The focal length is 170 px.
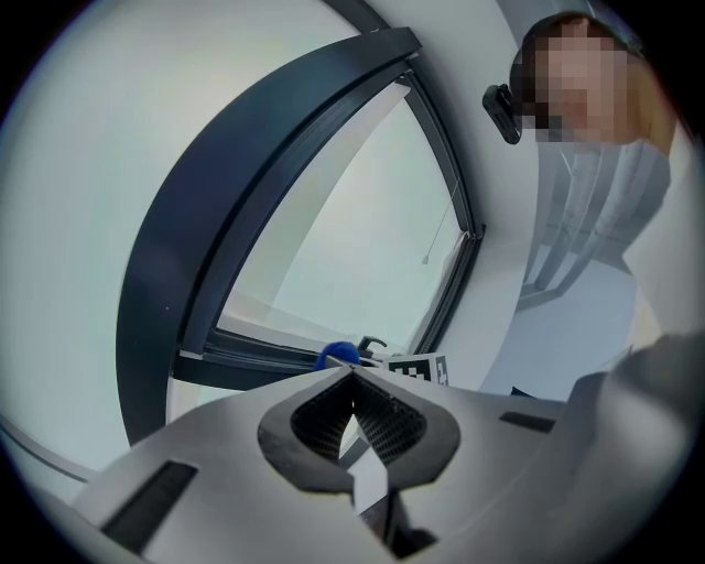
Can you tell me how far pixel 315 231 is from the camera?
12.66 inches

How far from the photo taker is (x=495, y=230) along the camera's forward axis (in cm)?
71.2

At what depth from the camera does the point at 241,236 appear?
176 mm

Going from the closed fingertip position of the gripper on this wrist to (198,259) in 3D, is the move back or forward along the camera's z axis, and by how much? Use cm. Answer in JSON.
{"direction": "forward", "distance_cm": 2.7}

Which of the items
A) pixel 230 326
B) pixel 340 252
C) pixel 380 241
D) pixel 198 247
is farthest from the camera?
pixel 380 241

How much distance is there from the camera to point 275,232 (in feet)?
0.90

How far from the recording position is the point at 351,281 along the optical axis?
0.42 meters

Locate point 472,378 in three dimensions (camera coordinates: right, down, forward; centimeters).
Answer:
(51.5, 40.5, 56.0)

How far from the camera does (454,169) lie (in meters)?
0.46

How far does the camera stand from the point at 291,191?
266mm

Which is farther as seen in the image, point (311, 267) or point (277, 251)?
point (311, 267)

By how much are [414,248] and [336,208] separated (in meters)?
0.33

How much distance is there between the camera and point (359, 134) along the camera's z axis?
12.01 inches

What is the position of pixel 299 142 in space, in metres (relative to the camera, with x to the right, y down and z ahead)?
(-0.069, -0.188, 0.178)

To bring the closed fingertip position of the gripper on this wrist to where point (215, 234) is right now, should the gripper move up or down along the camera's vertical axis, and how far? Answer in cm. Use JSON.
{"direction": "up", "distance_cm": 10.5}

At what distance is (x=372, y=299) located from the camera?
19.10 inches

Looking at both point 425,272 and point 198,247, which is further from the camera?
point 425,272

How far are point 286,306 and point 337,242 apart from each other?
0.17 meters

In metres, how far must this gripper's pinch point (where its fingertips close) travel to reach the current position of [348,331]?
0.36

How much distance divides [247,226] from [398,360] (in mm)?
248

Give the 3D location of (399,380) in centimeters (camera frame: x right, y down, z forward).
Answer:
(2.7, 5.5, 8.5)

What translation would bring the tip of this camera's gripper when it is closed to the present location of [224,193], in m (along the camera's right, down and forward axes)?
(-0.138, -0.146, 0.024)

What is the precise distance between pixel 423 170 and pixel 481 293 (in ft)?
1.98

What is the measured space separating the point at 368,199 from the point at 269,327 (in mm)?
364

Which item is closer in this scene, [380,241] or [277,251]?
[277,251]

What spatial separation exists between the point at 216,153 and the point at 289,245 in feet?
0.63

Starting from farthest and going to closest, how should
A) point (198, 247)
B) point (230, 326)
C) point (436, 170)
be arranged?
point (436, 170)
point (230, 326)
point (198, 247)
